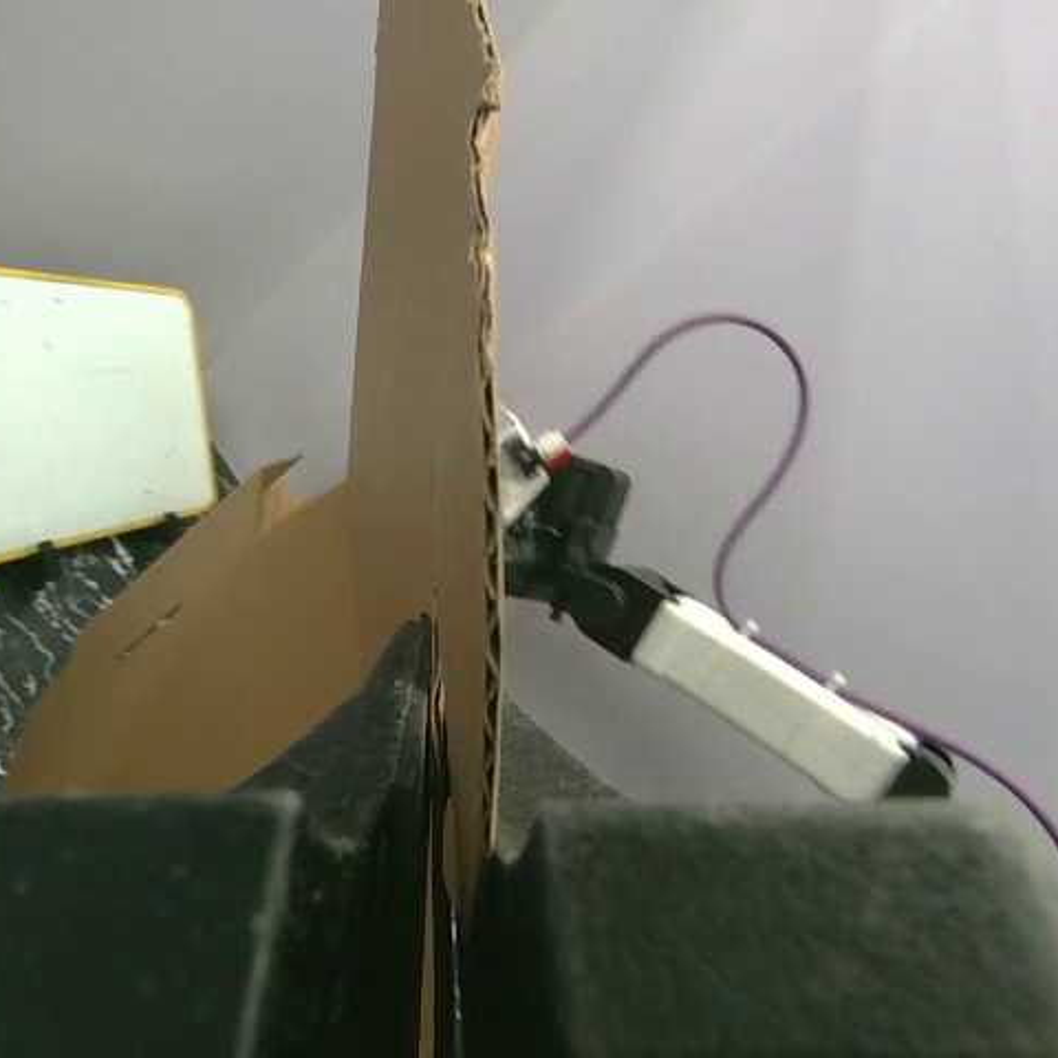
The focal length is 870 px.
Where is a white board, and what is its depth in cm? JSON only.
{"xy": [60, 391], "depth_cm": 67.8}
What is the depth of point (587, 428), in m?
0.850
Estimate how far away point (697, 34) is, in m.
0.757
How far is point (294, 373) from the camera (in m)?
0.991
